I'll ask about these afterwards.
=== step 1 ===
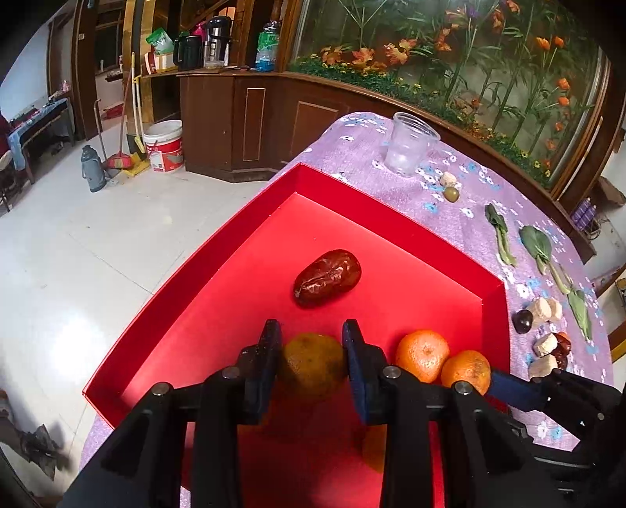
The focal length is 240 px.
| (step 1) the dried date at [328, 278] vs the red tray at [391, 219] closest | the dried date |
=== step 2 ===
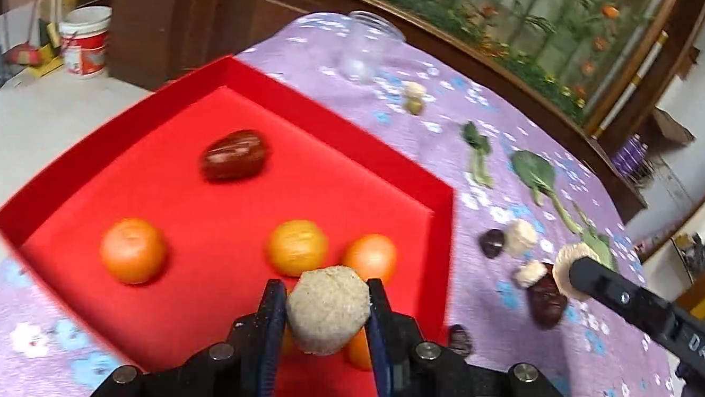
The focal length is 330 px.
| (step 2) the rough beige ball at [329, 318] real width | 2.8 centimeters |
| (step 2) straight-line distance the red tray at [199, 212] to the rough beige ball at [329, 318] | 12.5 centimeters |
